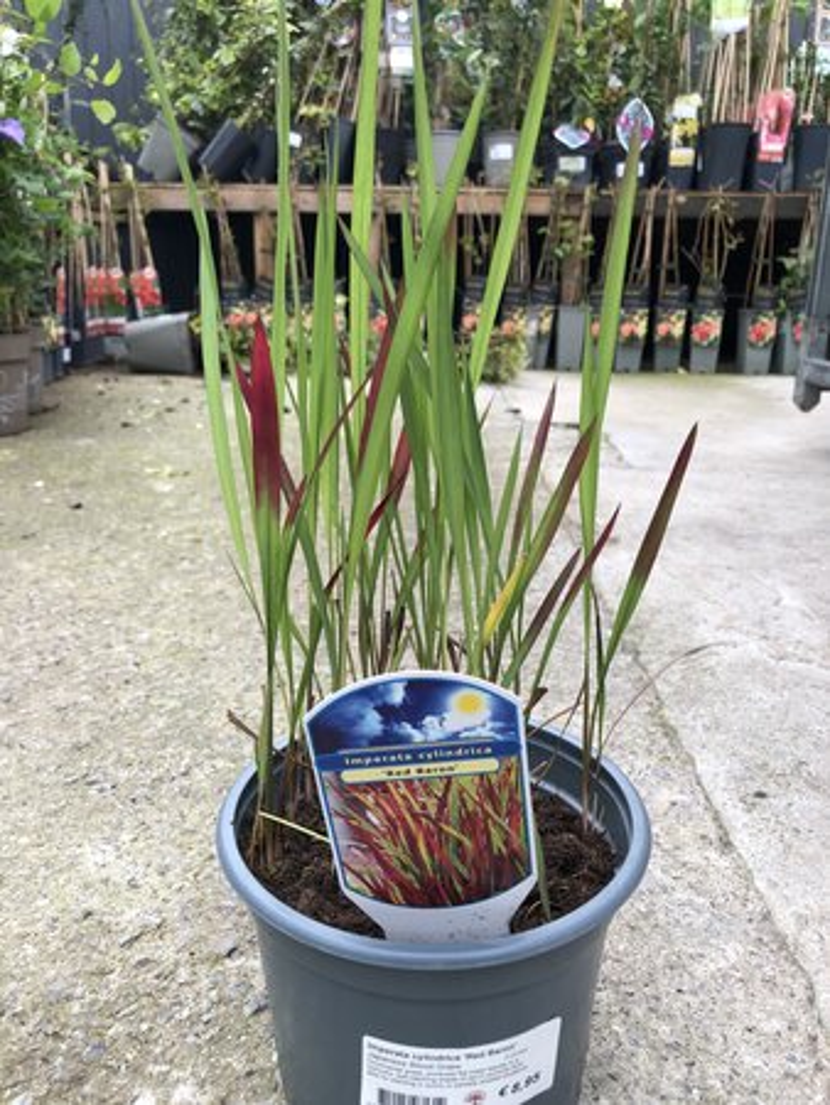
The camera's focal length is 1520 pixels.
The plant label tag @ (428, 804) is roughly 9.1 centimetres across.
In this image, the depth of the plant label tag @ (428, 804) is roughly 66.8 centimetres.
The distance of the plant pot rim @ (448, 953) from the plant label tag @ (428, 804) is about 6.5 centimetres.
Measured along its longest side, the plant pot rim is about 17.5 centimetres.
